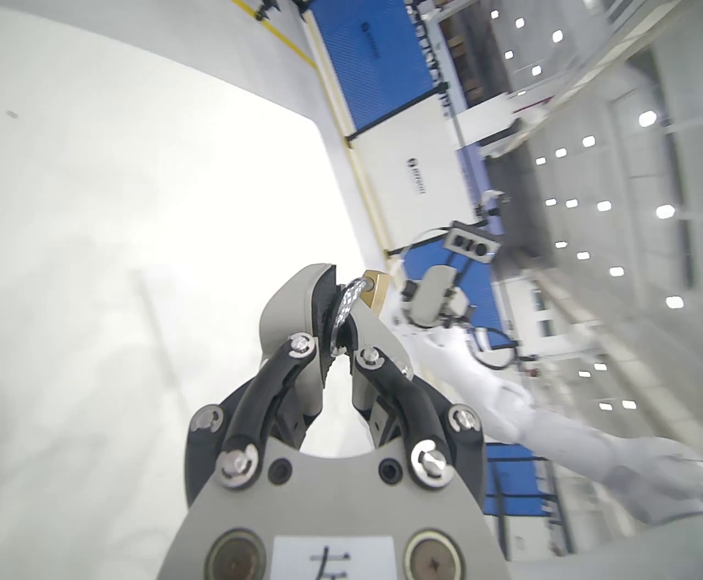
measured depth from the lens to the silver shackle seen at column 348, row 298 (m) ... 0.12
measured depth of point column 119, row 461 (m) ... 0.18
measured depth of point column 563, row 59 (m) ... 3.92
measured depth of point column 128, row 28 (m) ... 0.91
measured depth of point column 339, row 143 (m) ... 2.70
